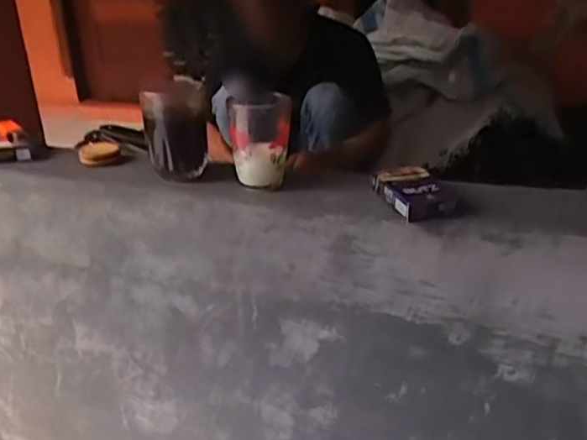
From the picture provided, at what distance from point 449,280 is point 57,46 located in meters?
2.326

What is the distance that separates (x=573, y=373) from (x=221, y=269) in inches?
14.57

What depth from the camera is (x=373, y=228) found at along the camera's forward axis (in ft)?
1.988

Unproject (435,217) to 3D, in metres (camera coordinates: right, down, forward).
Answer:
(0.131, -0.002, 0.579)

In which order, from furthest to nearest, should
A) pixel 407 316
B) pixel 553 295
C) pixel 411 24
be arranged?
pixel 411 24, pixel 407 316, pixel 553 295

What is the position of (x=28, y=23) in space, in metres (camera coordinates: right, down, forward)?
(-1.018, -0.756, 2.449)

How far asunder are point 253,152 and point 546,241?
294 millimetres

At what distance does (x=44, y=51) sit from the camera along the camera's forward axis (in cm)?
250.5

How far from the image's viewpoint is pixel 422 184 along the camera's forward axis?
2.005 feet

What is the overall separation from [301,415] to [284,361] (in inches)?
2.87

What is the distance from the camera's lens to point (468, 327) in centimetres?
61.5

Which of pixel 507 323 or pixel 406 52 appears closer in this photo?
pixel 507 323

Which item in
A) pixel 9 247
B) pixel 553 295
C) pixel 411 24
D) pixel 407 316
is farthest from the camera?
pixel 411 24

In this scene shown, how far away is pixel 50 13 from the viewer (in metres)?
2.425

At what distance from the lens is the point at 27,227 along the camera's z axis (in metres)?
0.757

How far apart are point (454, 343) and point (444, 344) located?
10mm

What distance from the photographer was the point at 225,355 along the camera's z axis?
73.4 cm

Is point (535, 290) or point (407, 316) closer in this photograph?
point (535, 290)

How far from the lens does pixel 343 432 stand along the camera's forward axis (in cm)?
71.8

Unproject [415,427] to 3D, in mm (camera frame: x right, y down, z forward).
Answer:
(132, 226, 682)

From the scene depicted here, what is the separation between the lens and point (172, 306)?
2.404 feet

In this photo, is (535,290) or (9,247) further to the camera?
(9,247)

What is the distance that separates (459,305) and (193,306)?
0.980ft
